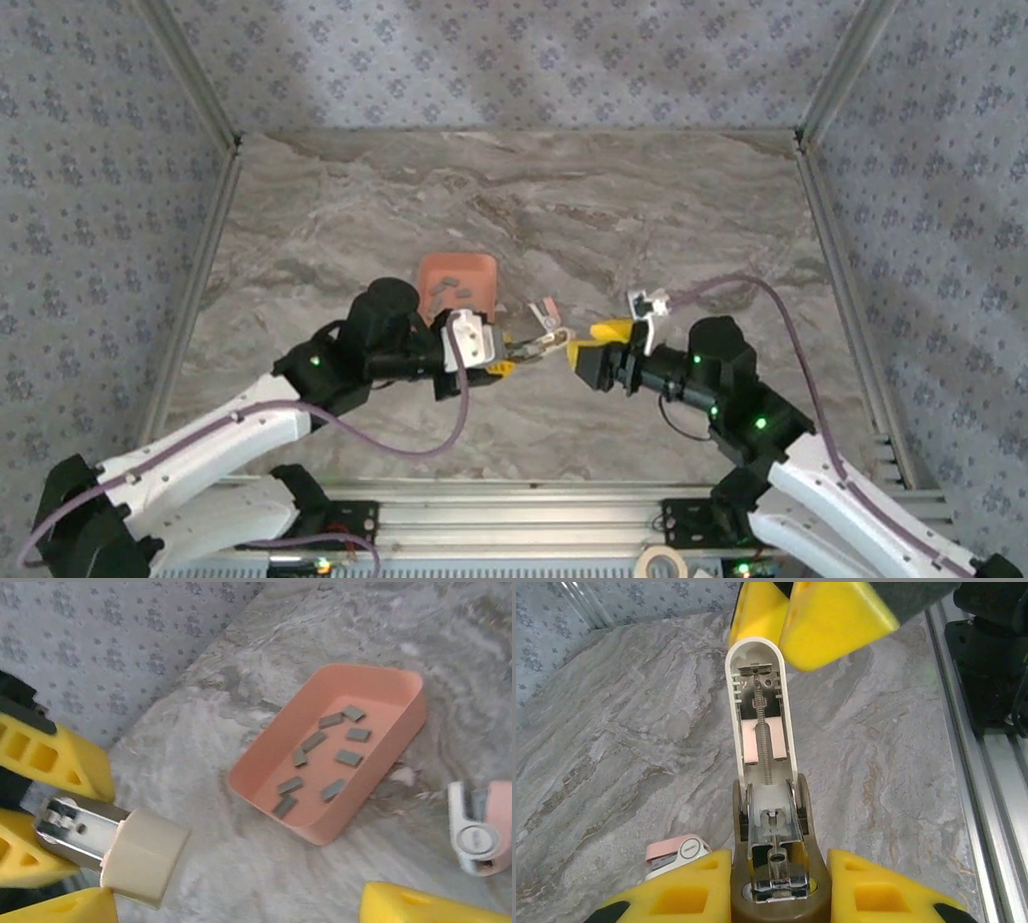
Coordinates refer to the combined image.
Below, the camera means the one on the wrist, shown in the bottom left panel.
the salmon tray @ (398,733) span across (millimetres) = 182
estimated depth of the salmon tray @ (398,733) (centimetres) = 32.9
